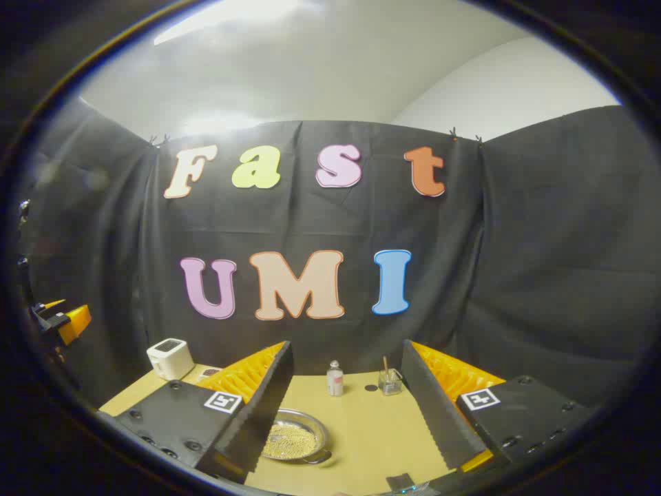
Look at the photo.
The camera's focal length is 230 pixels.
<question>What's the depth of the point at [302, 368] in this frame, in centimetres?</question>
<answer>84.6 centimetres.</answer>
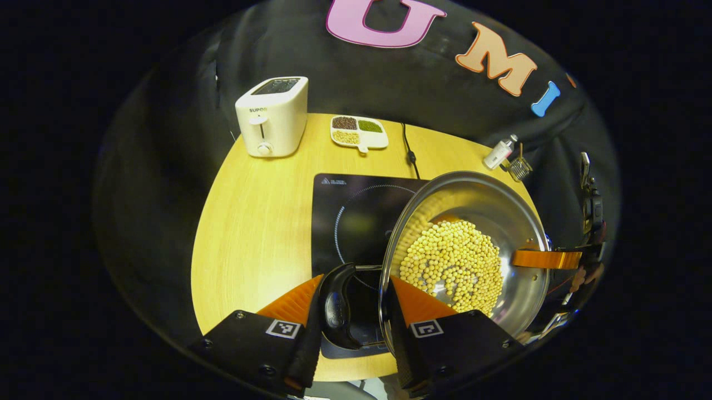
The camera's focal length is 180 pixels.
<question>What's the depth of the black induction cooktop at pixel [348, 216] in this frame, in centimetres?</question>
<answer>26.5 centimetres.</answer>
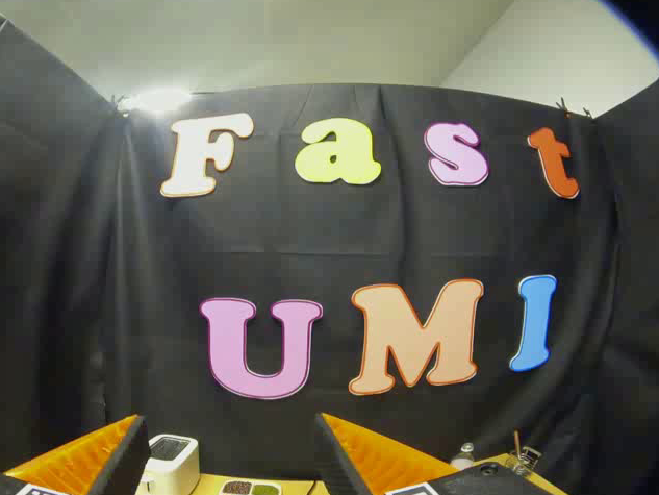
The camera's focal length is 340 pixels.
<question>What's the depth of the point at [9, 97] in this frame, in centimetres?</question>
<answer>36.3 centimetres.</answer>
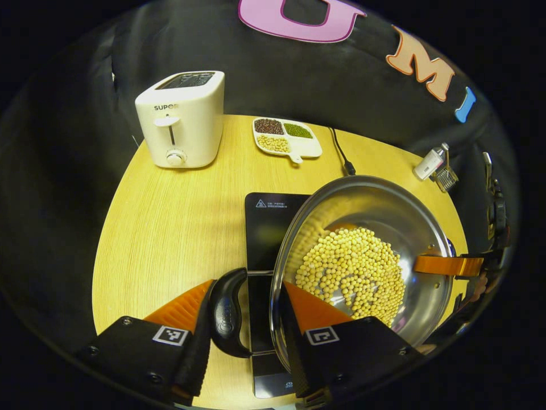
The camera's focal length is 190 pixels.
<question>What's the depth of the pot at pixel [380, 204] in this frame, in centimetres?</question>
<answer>23.2 centimetres.</answer>
